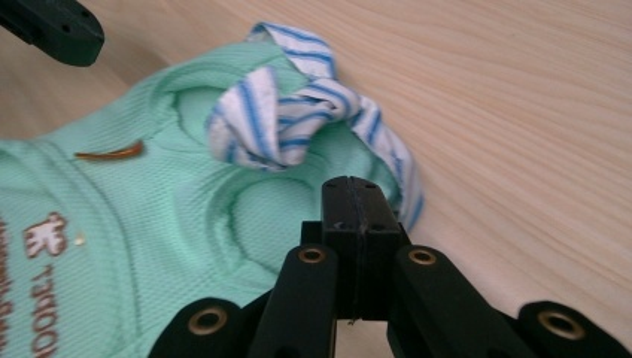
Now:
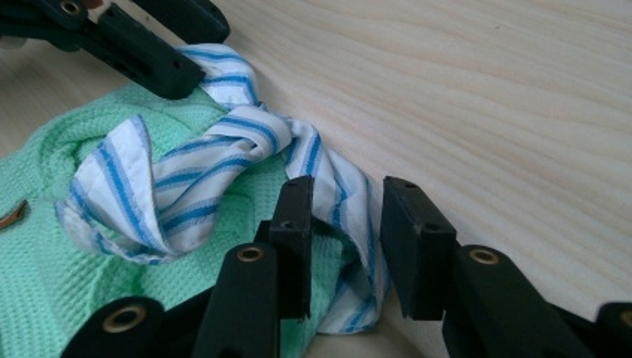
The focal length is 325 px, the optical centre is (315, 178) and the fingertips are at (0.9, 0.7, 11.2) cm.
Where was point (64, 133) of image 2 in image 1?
[169, 84]
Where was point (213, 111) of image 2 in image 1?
[302, 78]
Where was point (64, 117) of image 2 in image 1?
[171, 70]
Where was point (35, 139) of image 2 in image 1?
[142, 88]
